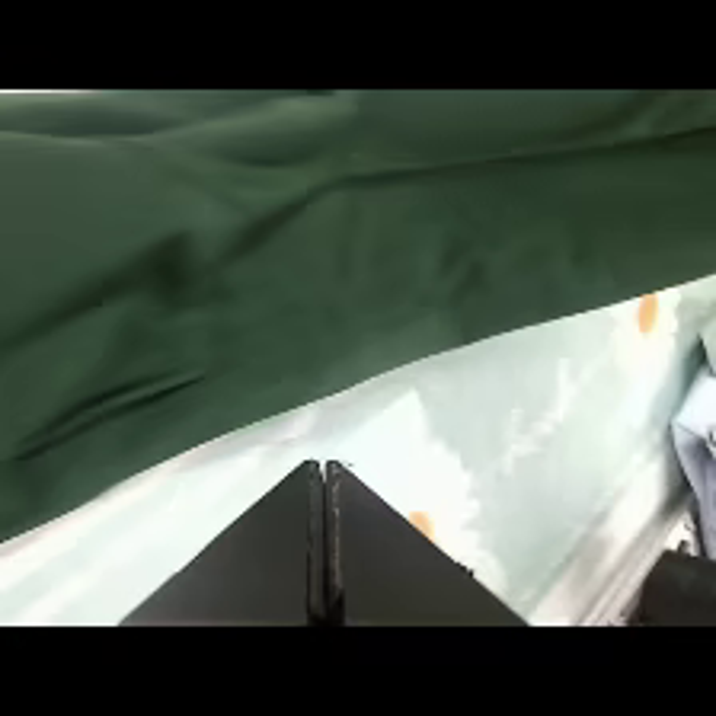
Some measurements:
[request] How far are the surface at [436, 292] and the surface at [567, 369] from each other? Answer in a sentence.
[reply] Going straight from the surface at [436, 292] to the surface at [567, 369] covers 161mm.
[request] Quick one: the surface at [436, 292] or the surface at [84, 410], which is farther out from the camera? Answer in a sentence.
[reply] Comparing the surface at [84, 410] with the surface at [436, 292], the object at greater depth is the surface at [436, 292].
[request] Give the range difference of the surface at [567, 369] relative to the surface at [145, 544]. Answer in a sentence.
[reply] Behind the surface at [145, 544], at a greater camera distance, sits the surface at [567, 369], by 218mm.
